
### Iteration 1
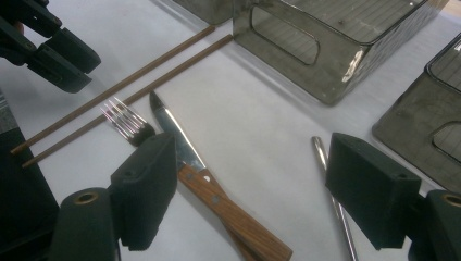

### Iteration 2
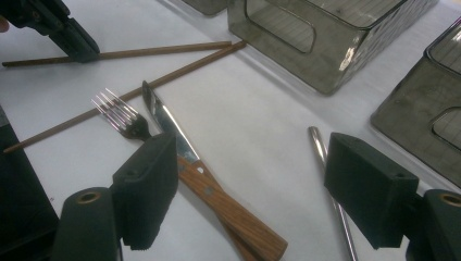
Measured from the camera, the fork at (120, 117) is 8.6 in away.
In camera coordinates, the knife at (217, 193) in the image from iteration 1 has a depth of 6.7 in.
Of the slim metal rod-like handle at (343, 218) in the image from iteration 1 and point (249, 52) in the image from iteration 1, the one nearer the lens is the slim metal rod-like handle at (343, 218) in the image from iteration 1.
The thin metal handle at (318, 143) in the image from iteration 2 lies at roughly 8.0 in from the camera.
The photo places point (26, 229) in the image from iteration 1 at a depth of 7.0 in.
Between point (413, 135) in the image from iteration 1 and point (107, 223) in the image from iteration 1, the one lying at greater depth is point (413, 135) in the image from iteration 1.
